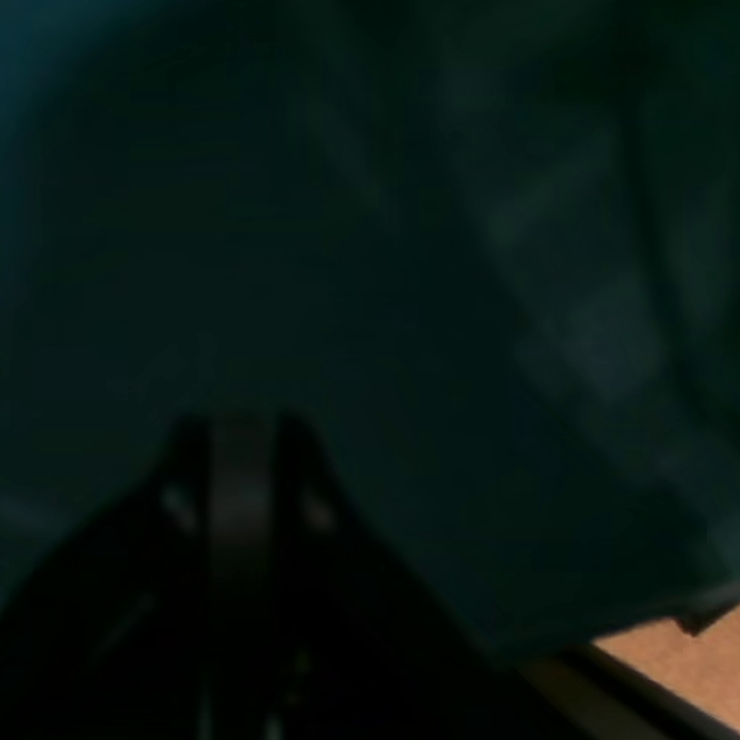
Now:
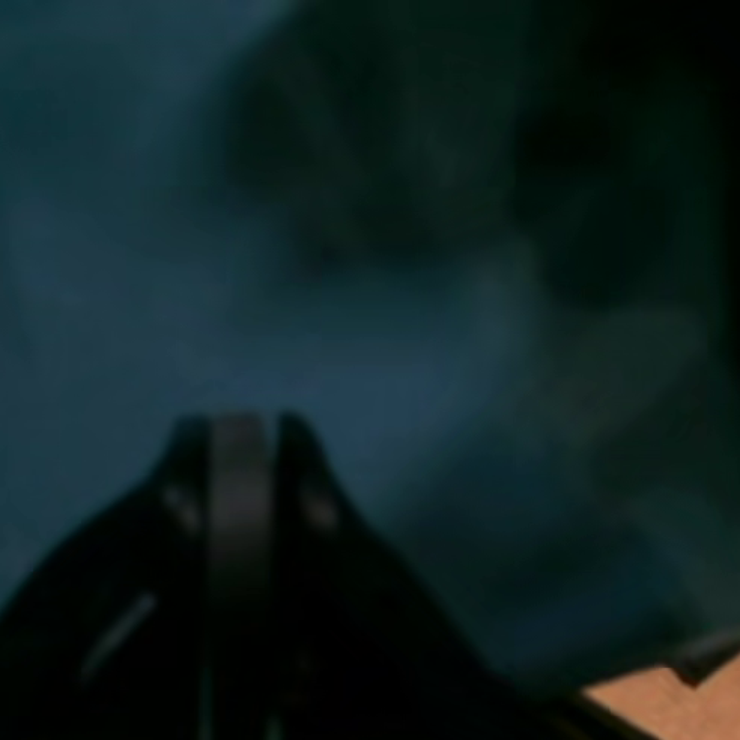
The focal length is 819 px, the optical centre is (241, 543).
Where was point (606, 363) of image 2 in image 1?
[628, 303]
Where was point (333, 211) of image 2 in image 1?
[341, 138]
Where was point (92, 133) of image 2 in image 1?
[85, 52]
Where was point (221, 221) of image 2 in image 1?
[223, 150]
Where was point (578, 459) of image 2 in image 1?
[595, 405]
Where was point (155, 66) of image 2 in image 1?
out of view
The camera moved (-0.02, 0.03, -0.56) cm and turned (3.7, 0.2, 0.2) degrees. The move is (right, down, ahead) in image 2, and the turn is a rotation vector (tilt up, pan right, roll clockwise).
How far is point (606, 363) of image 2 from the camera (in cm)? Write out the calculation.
In image 1: (628, 303)
Lens distortion: small
With the camera's turn undone = (628, 303) rotated by (-3.7, -0.2, -0.2) degrees = (617, 358)
Disparity in x = 617 − 606 = 11 px
Pixels from centre = 617 − 241 = 376 px
Depth = (focal length × move right − pixels from centre × move ahead) ÷ disparity = (819 × (-0.02) − 376 × (-0.56)) ÷ 11 = (-16.38 − (-210.56)) ÷ 11 = 194.18 ÷ 11 = 17.7 cm
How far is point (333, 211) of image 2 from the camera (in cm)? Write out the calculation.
In image 1: (341, 138)
Lens distortion: small
With the camera's turn undone = (341, 138) rotated by (-3.7, -0.2, -0.2) degrees = (334, 202)
Disparity in y = 202 − 211 = -9 px, too small to triangulate
Depth ≈ 17.1 cm
